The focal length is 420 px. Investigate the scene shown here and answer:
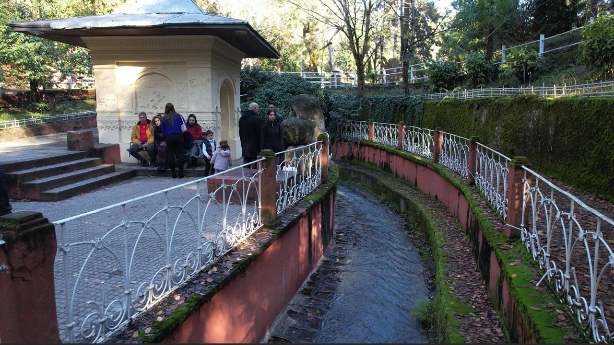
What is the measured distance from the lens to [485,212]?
680cm

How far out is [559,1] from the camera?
21.5 metres

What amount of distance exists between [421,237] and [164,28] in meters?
7.50

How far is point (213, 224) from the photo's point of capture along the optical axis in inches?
231

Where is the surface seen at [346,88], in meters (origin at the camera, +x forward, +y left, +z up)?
(29.50, -2.80, 5.96)

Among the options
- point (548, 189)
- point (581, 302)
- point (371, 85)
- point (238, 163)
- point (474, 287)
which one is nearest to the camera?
point (581, 302)

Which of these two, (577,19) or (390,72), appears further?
(390,72)

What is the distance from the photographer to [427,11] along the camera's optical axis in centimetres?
3447

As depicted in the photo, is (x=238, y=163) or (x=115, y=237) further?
(x=238, y=163)

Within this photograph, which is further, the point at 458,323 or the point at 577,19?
the point at 577,19

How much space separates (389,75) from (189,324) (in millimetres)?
28949

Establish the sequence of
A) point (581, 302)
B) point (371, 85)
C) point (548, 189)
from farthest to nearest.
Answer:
point (371, 85), point (548, 189), point (581, 302)

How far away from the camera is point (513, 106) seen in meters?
11.6

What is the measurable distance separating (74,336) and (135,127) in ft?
26.9

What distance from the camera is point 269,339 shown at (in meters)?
5.43

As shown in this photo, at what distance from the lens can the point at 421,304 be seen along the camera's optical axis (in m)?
6.33

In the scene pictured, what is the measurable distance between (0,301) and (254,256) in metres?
2.84

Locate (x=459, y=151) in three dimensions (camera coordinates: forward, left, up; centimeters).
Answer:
(967, -354, 48)

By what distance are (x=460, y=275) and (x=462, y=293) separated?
2.34 ft

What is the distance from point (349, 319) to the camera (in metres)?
6.18

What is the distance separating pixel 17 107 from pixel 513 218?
25001 millimetres

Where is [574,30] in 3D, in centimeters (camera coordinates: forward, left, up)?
(1761, -1131, 601)

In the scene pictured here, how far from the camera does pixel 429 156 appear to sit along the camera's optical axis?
1279cm
